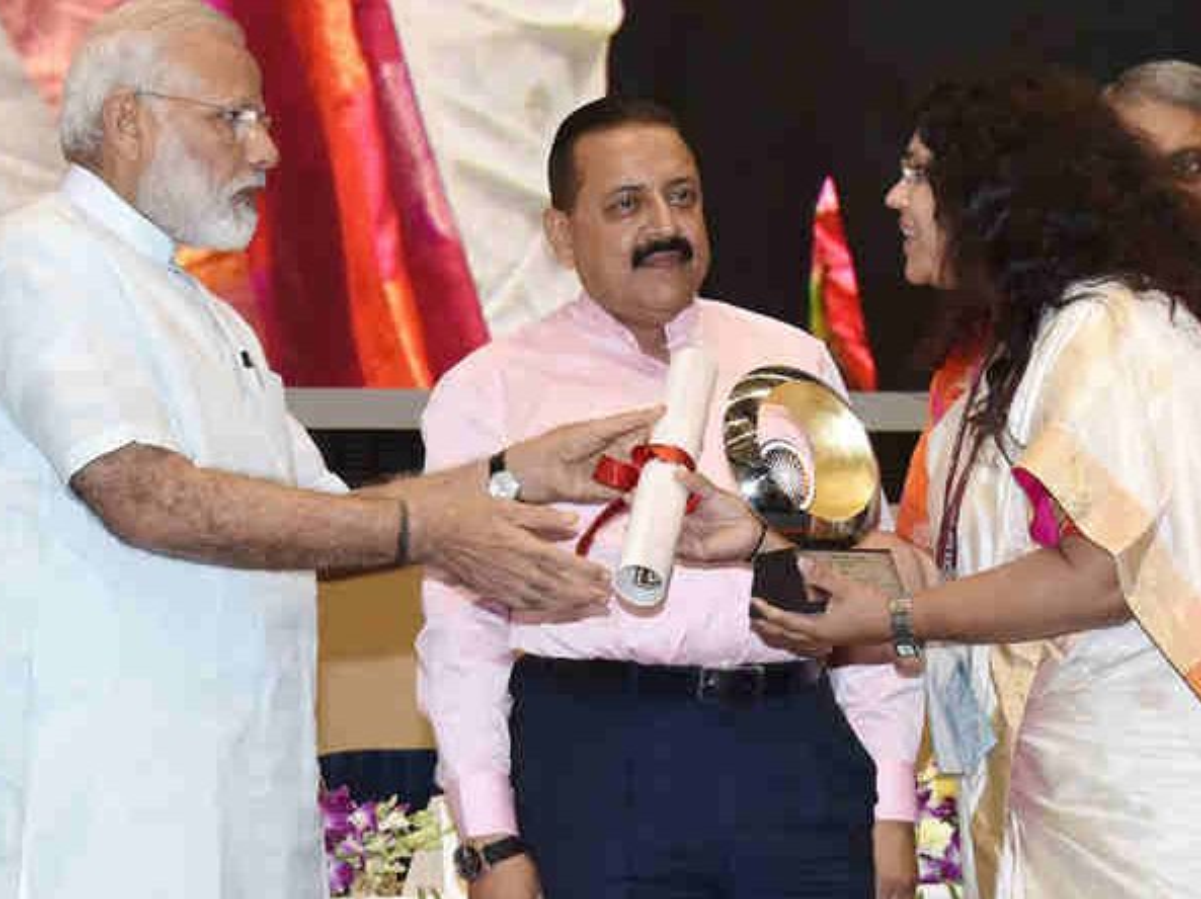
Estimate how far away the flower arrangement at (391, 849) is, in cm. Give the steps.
Endpoints: (324, 828), (447, 828)
Physical size ≈ 20.4 cm
Size in the image = 447 - 324 = 123 px
Focal length ≈ 2180 px
Depth = focal length * physical size / size in the image = 2180 * 20.4 / 123 = 361.6 cm
